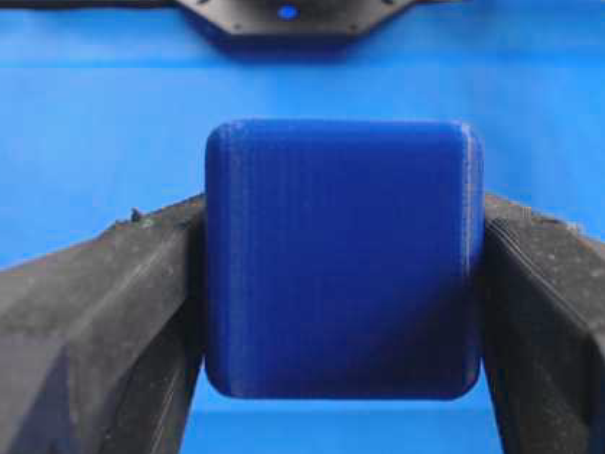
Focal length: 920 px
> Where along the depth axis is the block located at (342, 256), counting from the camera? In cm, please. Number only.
11.3
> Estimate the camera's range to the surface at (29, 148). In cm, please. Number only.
55.4
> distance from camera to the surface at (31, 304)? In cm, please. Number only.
10.4
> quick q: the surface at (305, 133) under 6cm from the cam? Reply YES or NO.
NO.
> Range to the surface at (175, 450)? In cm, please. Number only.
13.4
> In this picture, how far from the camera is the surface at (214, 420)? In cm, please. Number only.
43.7
